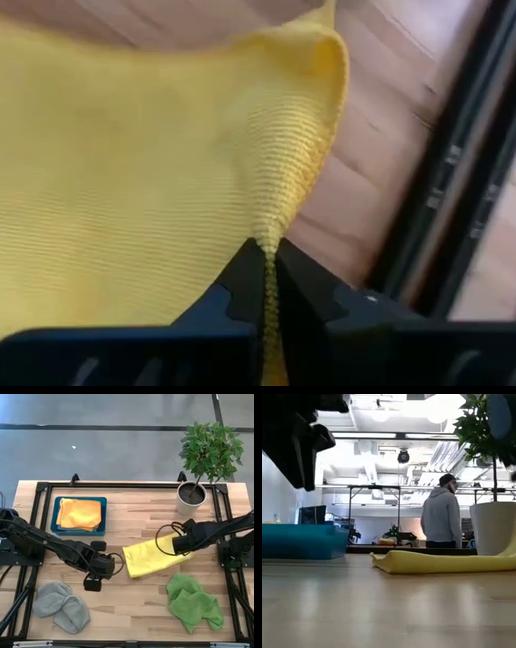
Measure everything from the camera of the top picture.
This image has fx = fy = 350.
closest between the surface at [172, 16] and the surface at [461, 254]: The surface at [172, 16]
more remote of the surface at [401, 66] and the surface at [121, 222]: The surface at [401, 66]
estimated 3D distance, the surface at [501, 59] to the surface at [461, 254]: 6.2 inches
